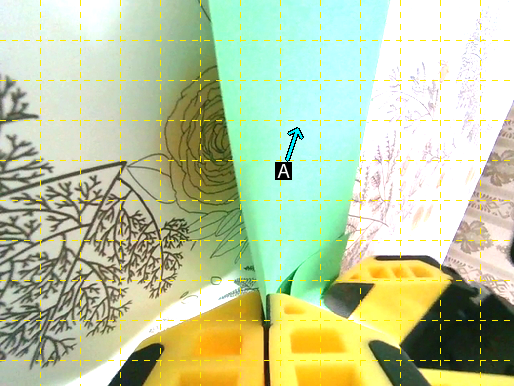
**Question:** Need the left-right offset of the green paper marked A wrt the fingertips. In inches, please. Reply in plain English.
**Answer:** The side offset from the fingertips to the green paper marked A works out to 0.4 inches to the right.

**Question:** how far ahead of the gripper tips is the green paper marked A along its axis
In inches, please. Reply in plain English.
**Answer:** Along where the gripper points, the separation between its tips and the green paper marked A is 1.0 inches.

